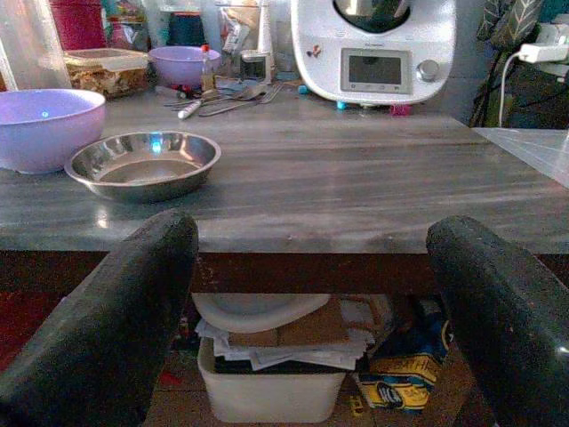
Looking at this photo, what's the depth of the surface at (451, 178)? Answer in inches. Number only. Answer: 15.4
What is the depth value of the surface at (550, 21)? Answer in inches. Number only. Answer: 26.7
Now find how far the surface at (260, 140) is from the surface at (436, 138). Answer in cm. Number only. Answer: 24.8
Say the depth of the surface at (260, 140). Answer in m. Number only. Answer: 0.481
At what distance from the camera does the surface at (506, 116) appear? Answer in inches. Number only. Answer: 31.2
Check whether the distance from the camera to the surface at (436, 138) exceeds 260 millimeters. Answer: Yes.
